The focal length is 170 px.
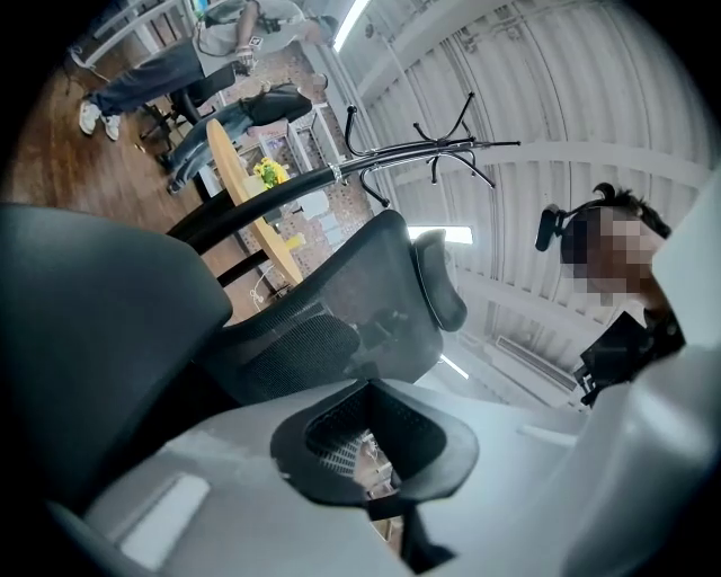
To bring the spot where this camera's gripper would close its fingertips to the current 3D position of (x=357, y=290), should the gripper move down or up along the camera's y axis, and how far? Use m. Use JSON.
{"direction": "up", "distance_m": 0.056}

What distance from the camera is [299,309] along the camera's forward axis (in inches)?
11.14

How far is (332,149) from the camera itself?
1710mm

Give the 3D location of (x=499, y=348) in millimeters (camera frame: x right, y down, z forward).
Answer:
(1919, 809, 1965)

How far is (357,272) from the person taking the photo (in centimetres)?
34.9

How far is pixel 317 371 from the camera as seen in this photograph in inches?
12.52

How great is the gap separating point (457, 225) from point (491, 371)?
2395 millimetres

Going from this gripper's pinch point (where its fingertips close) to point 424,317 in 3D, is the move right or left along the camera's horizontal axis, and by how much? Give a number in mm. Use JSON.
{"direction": "right", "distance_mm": 175}

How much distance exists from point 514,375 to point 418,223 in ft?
8.876

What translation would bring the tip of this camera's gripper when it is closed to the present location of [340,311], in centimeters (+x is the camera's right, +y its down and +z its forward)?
(-5.4, -1.3, 22.8)

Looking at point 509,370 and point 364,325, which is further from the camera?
point 509,370

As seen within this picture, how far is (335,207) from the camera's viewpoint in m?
2.341

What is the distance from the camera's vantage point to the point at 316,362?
315 mm

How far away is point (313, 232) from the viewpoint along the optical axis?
2311mm

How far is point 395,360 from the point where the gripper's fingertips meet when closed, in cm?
36.8

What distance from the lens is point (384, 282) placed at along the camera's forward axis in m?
0.399

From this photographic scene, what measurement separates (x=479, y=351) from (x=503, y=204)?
2.210 metres

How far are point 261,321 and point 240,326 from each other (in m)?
0.036

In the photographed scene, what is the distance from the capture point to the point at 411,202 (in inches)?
90.25

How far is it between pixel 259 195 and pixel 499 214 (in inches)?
83.65

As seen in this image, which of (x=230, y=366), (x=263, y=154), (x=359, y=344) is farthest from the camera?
(x=263, y=154)

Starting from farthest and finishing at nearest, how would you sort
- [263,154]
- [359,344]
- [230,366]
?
[263,154] > [359,344] > [230,366]

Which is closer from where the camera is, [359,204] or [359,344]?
[359,344]

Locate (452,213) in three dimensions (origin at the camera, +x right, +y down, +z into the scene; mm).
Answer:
(1169, -1033, 1987)

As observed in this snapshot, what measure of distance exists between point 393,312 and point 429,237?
0.727ft

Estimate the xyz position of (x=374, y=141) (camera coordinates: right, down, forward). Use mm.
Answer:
(152, -2102, 1922)

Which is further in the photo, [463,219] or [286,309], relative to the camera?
[463,219]
